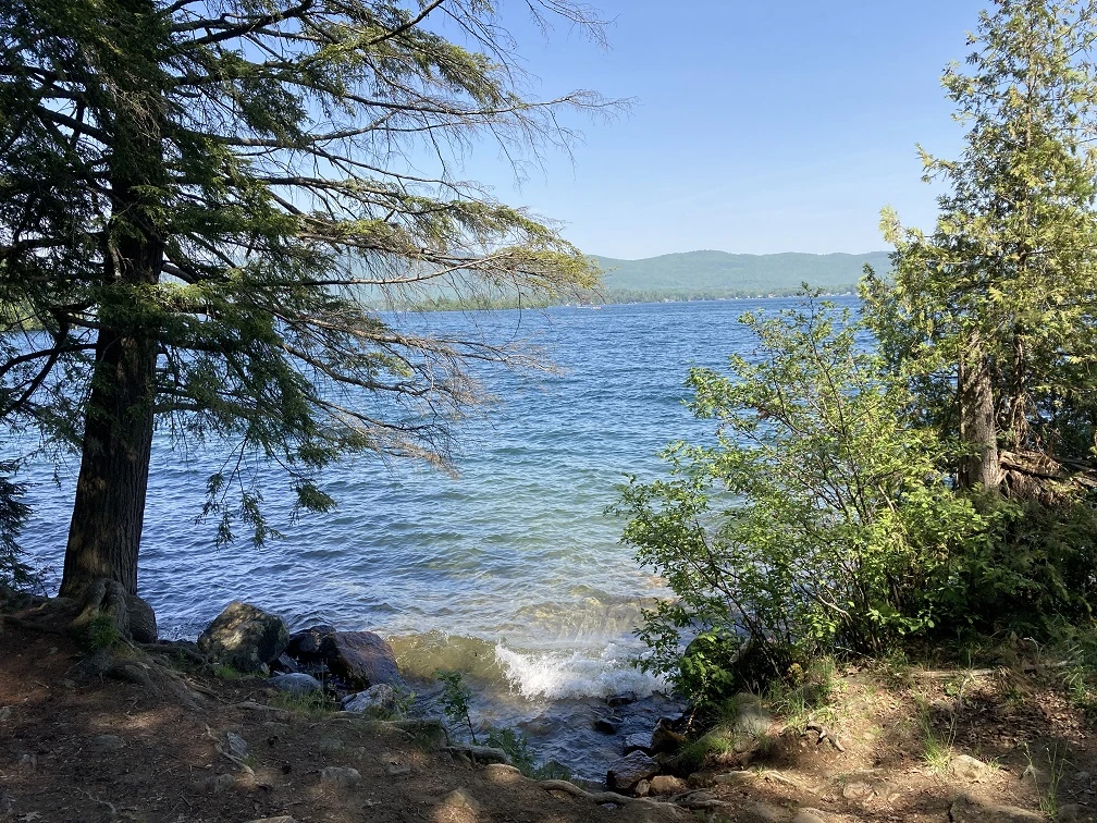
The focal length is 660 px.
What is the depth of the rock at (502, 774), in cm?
474.6
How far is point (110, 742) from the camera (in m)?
4.410
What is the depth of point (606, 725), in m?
7.500
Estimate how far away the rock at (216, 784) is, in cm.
409.0
